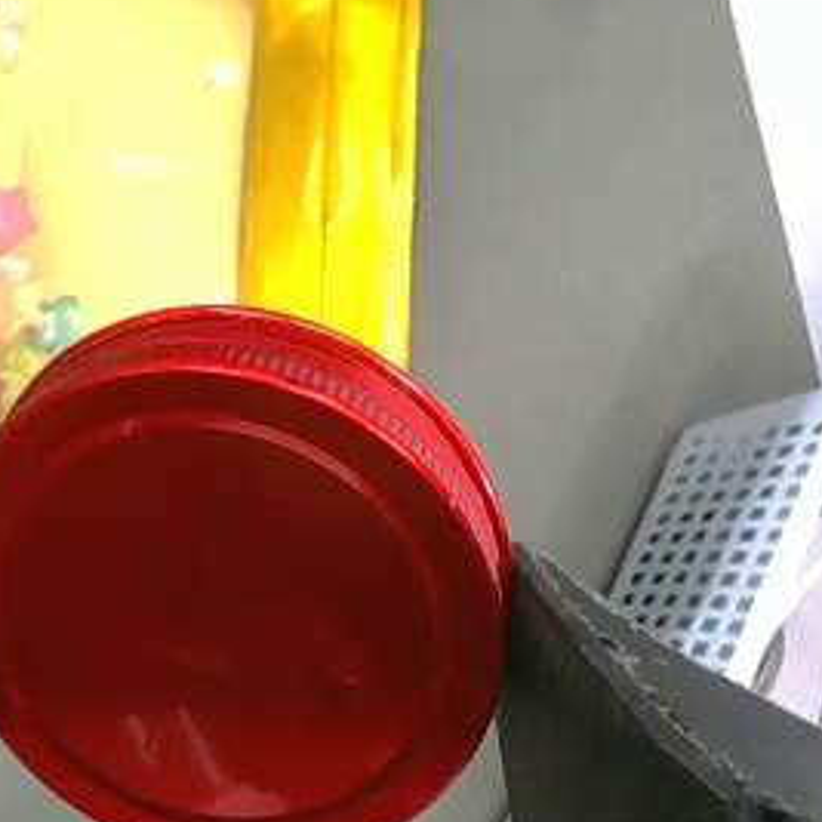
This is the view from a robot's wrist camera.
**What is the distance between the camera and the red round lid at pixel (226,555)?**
About 12 cm

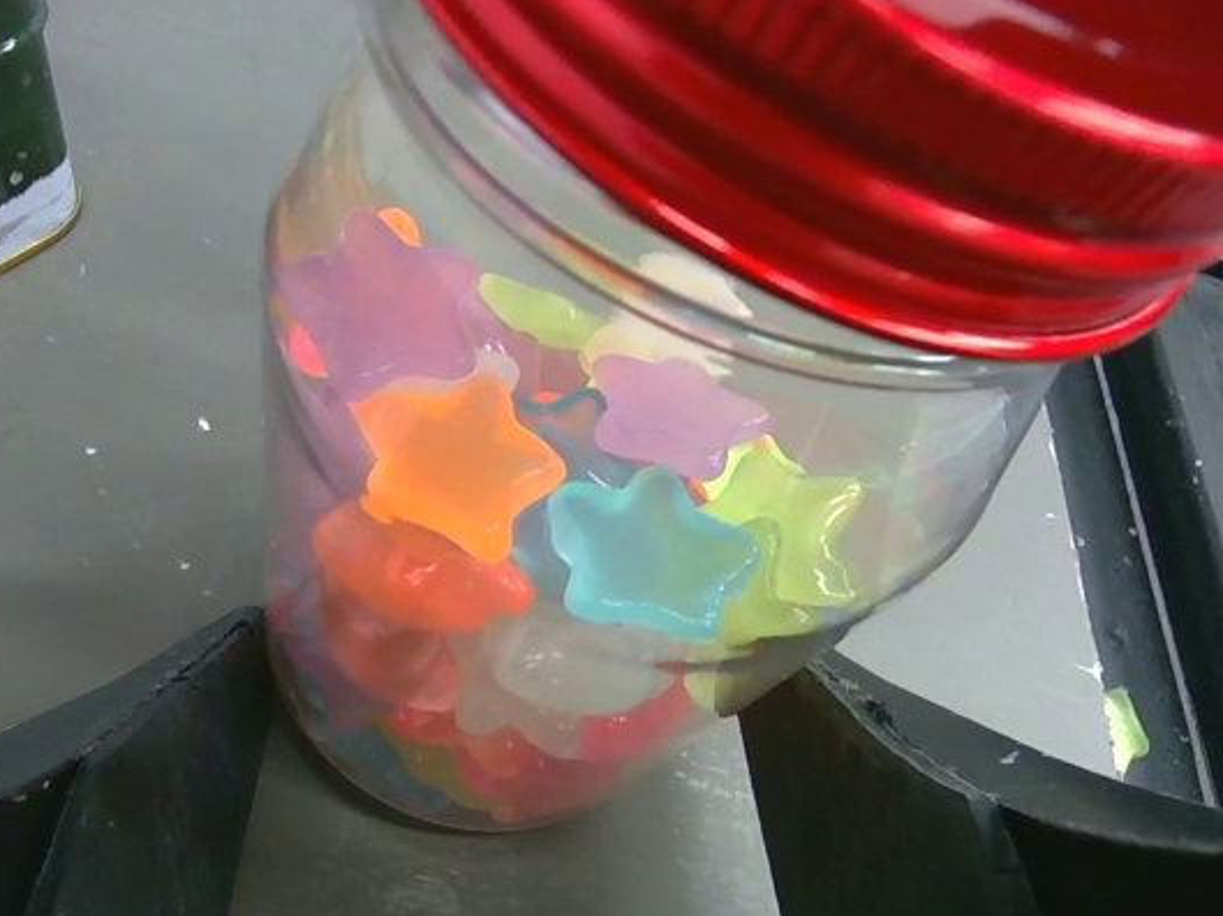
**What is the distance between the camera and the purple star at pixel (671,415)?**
About 8 cm

